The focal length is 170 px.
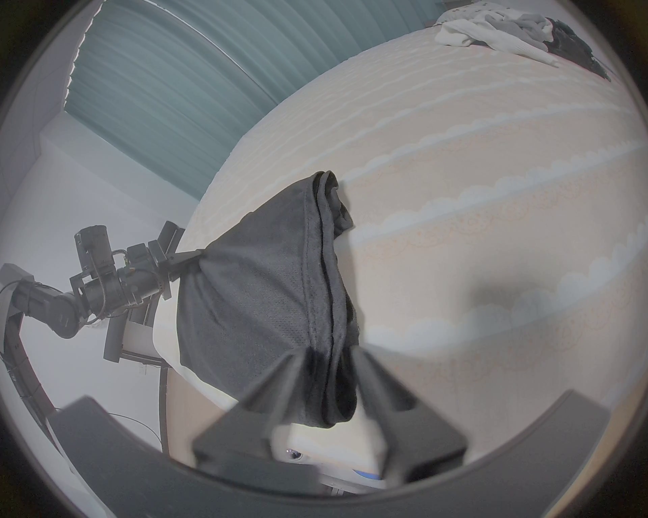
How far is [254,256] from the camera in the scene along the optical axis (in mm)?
192

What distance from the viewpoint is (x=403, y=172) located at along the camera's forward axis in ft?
0.425

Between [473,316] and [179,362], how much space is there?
42.9cm

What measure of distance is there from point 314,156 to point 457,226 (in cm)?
21.1

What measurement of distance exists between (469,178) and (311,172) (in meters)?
0.176

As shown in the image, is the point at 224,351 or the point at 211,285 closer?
the point at 224,351

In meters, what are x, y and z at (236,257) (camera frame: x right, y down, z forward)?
(-0.115, -0.003, 0.217)

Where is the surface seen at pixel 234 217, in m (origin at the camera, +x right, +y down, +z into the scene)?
(-0.172, -0.082, 0.312)

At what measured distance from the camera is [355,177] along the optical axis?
16.0 centimetres

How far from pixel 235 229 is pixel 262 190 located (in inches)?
3.46

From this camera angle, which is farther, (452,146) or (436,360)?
(452,146)

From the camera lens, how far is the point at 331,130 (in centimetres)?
24.2

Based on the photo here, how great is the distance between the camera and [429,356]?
0.072 meters

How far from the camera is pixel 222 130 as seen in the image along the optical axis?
125.2 centimetres

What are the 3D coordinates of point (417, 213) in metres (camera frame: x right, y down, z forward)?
(0.064, -0.031, 0.109)

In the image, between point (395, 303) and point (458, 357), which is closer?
point (458, 357)

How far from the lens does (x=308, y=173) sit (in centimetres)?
21.7

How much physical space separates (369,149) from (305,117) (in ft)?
1.034

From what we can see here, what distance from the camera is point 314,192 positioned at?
174 mm

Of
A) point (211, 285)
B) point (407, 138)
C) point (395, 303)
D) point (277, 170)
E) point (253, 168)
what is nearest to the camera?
point (395, 303)

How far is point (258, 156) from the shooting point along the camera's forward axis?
1.382 feet

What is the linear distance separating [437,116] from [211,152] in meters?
2.061

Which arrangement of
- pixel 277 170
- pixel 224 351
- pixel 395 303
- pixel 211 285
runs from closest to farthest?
pixel 395 303 < pixel 224 351 < pixel 211 285 < pixel 277 170
